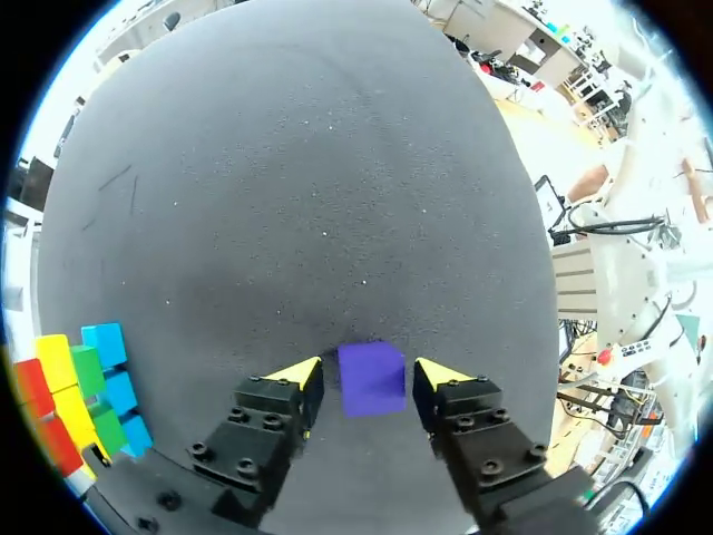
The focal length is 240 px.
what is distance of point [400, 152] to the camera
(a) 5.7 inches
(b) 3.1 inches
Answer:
(a)
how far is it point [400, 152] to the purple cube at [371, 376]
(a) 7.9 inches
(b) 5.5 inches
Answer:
(b)
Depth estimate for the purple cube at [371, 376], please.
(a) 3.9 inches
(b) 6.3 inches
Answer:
(a)
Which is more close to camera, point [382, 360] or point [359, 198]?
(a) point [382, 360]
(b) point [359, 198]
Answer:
(a)
